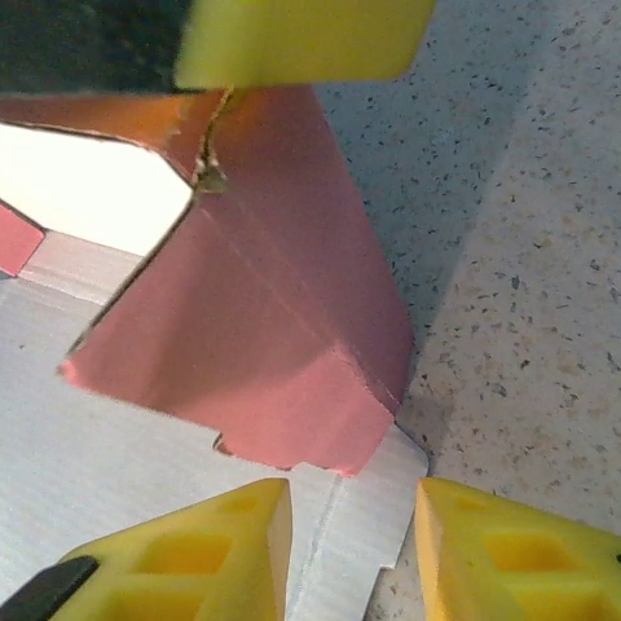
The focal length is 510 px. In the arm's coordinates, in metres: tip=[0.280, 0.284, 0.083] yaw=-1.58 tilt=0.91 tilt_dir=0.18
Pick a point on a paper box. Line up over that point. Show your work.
Paper box: pixel (258, 326)
Where the gripper would land: (408, 521)
Gap right in the picture: about -0.008 m
Gap up in the picture: about 0.025 m
Picture right, in the arm's axes = (cos(yaw), sin(yaw)) = (cos(-1.58), sin(-1.58)) = (-0.009, -1.000)
Picture up, in the arm's axes = (-sin(yaw), cos(yaw)) = (1.000, -0.009)
Move = gap right * picture right + gap up * picture up = -0.008 * (-0.009, -1.000) + 0.025 * (1.000, -0.009) = (0.025, 0.008) m
Target = tip + move = (0.280, 0.284) + (0.025, 0.008) = (0.305, 0.292) m
Distance to move = sqrt(0.025^2 + 0.008^2) = 0.026 m
Already lined up (within 0.02 m)? 0.026 >= 0.02, so no
